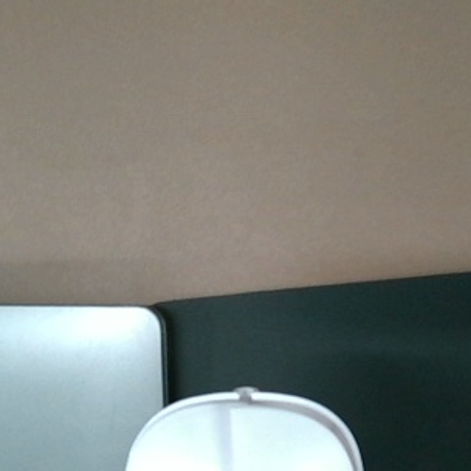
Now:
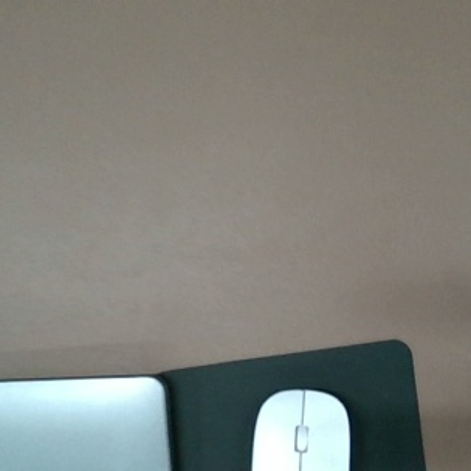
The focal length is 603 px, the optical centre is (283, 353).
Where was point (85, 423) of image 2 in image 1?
[48, 369]
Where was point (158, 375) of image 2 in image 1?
[154, 306]
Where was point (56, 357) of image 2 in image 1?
[11, 275]
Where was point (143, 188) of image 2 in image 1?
[142, 32]
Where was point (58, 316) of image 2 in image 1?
[15, 217]
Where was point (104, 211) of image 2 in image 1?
[85, 65]
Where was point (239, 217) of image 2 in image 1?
[280, 80]
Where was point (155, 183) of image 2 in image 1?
[161, 26]
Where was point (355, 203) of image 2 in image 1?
[452, 65]
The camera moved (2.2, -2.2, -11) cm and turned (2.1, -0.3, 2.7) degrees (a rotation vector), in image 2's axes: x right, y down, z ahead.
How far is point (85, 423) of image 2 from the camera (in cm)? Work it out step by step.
Same point in image 1: (48, 369)
Lens distortion: small
With the camera's turn undone = (48, 369) rotated by (-2.1, 0.3, -2.7) degrees = (53, 402)
Disparity in x = 53 - 85 = -32 px
Pixels from centre = 53 - 283 = -230 px
Depth = (focal length × move right - pixels from centre × move ahead) / disparity = (603 × 2.2 - (-230) × (-11)) / (-32) = (1326.6 - 2530) / (-32) = -1203.4 / (-32) = 37.6 cm
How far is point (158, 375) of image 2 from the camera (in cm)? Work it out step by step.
Same point in image 1: (154, 306)
Lens distortion: small
With the camera's turn undone = (154, 306) rotated by (-2.1, 0.3, -2.7) degrees = (156, 334)
Disparity in y = 334 - 375 = -41 px
Pixels from centre = 334 - 353 = -19 px
Depth = (focal length × move down - pixels from centre × move ahead) / disparity = (603 × (-2.2) - (-19) × (-11)) / (-41) = (-1326.6 - 209) / (-41) = -1535.6 / (-41) = 37.5 cm
